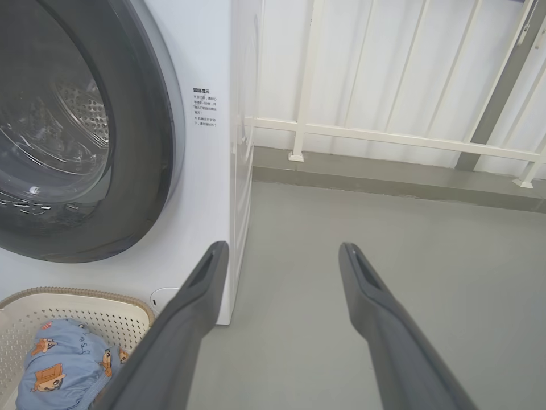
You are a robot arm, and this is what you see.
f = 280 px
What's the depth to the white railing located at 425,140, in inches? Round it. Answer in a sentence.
In camera coordinates, the white railing located at 425,140 has a depth of 45 in.

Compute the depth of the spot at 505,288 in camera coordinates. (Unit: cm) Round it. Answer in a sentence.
From the lens, the spot at 505,288 is about 72 cm away.

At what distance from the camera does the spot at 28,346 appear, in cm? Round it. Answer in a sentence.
From the lens, the spot at 28,346 is about 49 cm away.

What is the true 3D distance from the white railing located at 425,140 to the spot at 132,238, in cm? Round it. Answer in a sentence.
A string stretched from the white railing located at 425,140 to the spot at 132,238 would measure 114 cm.

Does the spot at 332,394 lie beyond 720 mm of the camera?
No

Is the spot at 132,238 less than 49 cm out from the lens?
Yes

